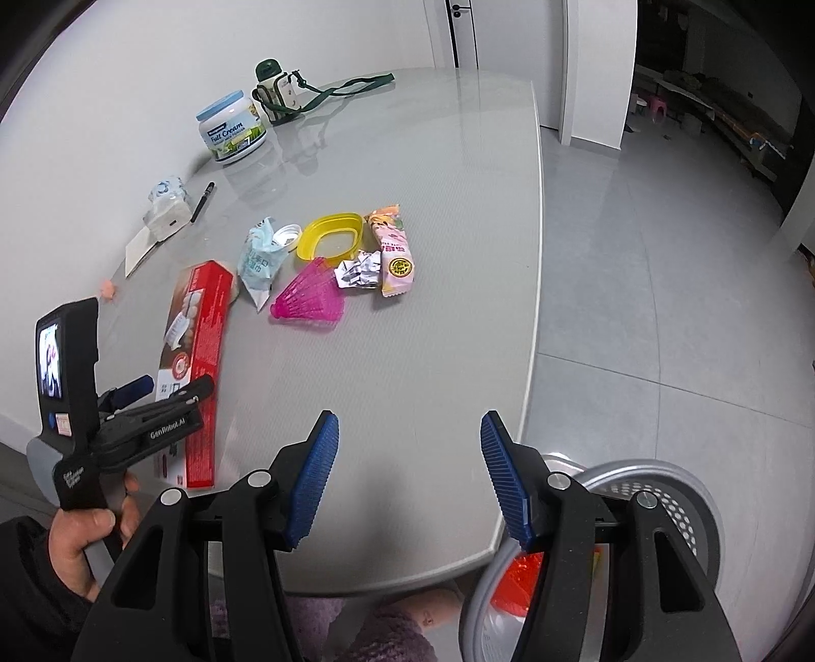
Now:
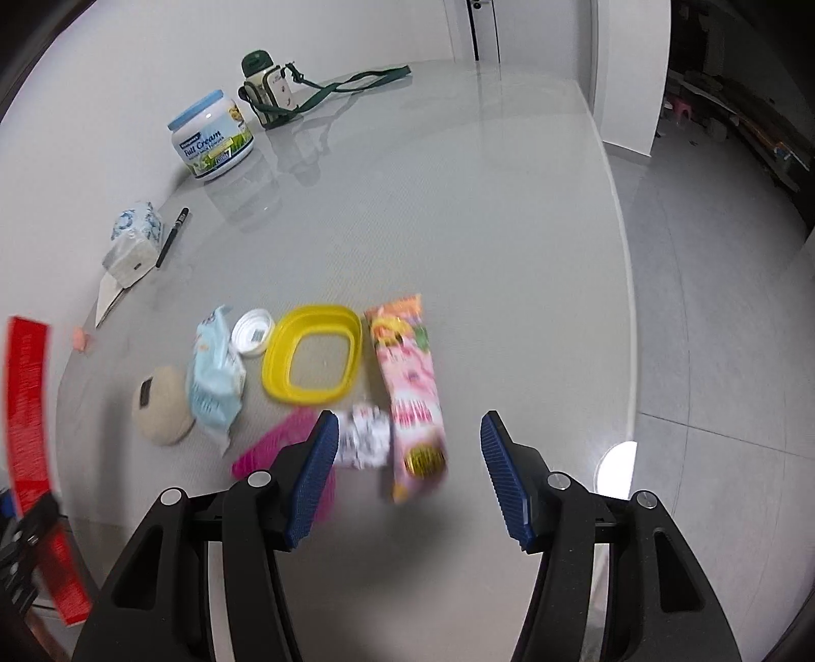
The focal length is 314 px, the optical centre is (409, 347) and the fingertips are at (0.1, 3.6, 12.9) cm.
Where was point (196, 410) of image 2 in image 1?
[248, 273]
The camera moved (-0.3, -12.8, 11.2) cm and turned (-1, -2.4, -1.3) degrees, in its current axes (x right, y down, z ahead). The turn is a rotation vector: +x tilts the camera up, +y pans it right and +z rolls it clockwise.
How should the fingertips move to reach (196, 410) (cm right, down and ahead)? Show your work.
In image 1: (248, 273)
Lens distortion: too large to triangulate
Estimated depth ≈ 17.9 cm
Right of the camera ≈ -14.8 cm
Down from the camera ≈ 4.4 cm
Offset = (right, down, depth) − fingertips = (-14.8, 4.4, 17.9) − (0.1, 3.6, 12.9) = (-14.9, 0.8, 5.0) cm
Between the fingers? no
